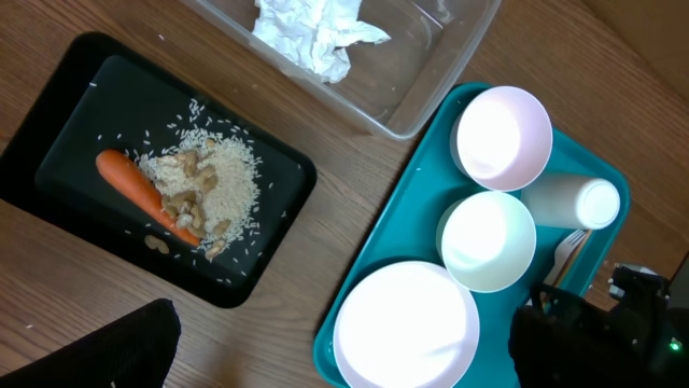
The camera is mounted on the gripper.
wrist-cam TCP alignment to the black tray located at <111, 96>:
Left 0.251 m and up 0.004 m.
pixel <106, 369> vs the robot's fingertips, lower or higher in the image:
Lower.
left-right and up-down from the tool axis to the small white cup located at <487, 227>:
Right 0.178 m and down 0.159 m.
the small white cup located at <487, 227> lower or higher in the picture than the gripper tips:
Higher.
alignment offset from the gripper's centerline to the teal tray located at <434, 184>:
Right 0.111 m and down 0.110 m.
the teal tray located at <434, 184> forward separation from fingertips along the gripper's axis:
0.331 m.
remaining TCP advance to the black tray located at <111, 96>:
0.308 m.
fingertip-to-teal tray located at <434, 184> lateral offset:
Right 0.111 m.
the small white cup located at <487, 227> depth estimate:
0.440 m.
